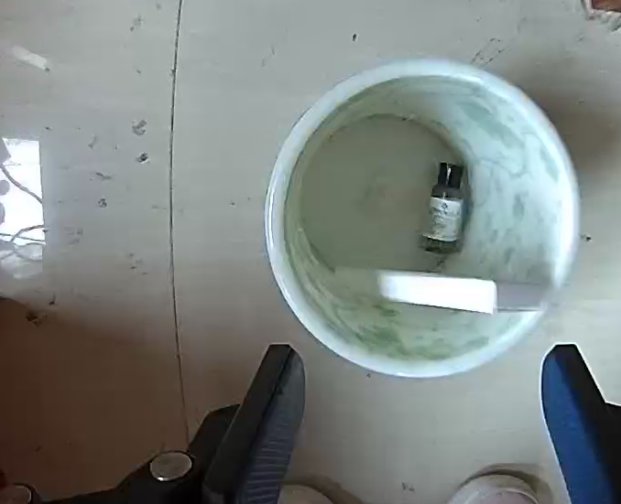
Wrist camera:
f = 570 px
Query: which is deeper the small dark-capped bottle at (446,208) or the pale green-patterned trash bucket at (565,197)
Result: The small dark-capped bottle.
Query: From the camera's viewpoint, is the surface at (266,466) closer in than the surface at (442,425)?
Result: Yes.
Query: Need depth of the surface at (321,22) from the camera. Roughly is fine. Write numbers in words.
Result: Four hundred fifty-one millimetres.
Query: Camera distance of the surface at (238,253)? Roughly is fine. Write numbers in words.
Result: Four hundred seventy-seven millimetres.
